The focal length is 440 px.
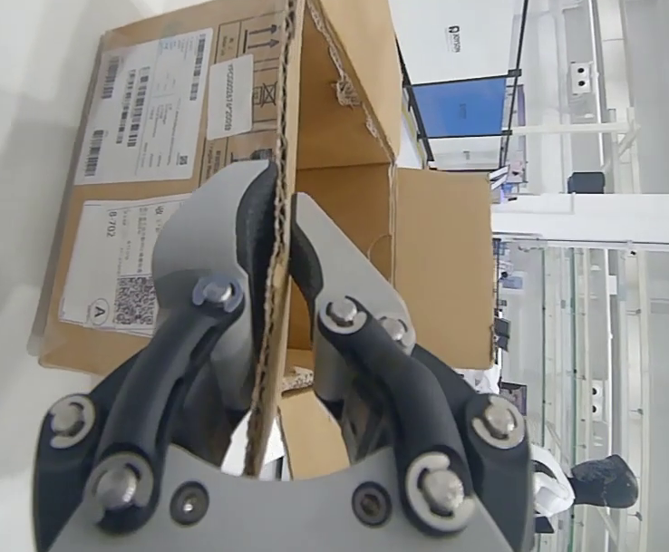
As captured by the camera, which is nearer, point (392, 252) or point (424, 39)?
point (392, 252)

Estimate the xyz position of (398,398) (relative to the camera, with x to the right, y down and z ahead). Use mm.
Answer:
(10, 20, 78)

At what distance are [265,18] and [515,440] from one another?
0.783ft

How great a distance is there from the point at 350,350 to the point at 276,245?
0.040 meters

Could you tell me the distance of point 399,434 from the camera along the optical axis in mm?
75

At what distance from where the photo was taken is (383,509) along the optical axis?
68mm

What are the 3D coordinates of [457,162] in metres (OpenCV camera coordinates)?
(1.634, -1.502, 5.787)

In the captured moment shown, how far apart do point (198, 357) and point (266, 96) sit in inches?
7.02

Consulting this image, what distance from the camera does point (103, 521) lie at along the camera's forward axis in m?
0.060

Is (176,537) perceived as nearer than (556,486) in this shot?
Yes

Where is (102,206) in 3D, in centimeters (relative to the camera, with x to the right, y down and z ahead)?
(-14.1, -4.1, 24.8)

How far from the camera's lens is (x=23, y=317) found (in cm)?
25.6

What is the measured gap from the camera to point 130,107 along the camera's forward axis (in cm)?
25.3

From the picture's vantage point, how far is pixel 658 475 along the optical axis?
5621 mm

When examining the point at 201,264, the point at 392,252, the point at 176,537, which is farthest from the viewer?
the point at 392,252

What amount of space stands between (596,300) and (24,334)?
23.319 feet

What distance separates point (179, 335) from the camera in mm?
80

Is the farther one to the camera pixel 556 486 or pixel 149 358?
pixel 556 486

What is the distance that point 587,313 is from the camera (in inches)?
250.03

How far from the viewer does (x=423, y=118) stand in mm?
4292

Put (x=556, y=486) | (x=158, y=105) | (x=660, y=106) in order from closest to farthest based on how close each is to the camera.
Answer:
(x=158, y=105), (x=556, y=486), (x=660, y=106)

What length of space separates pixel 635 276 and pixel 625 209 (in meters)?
1.622

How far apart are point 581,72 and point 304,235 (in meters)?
6.599
